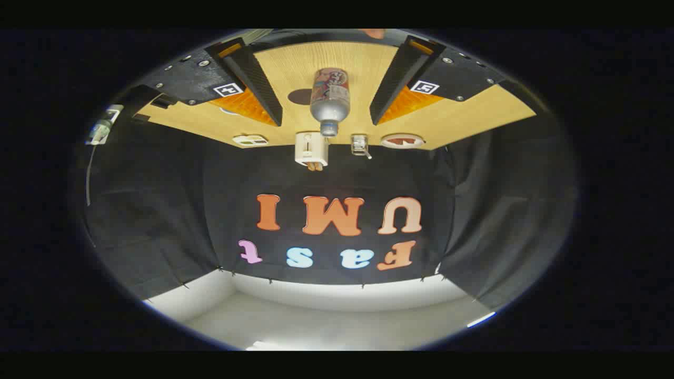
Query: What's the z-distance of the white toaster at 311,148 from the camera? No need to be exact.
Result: 0.65 m from the camera.
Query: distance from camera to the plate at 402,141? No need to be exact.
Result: Maybe 0.71 m.
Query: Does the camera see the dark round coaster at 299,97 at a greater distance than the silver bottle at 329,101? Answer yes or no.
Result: Yes.
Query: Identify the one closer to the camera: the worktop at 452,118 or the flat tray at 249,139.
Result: The nearer one is the worktop.
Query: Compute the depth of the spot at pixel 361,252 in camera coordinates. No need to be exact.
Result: I'd estimate 0.92 m.
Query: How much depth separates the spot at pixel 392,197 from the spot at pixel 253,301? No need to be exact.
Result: My estimate is 0.27 m.
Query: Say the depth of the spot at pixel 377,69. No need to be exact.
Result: Looks like 0.24 m.
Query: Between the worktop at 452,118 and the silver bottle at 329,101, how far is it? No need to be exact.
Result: About 0.42 m, straight-line.
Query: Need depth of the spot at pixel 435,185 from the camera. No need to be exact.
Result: 0.89 m from the camera.
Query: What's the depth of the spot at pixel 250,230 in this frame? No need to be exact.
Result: Depth: 0.92 m.
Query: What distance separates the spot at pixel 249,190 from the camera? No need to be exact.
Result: The depth is 0.91 m.
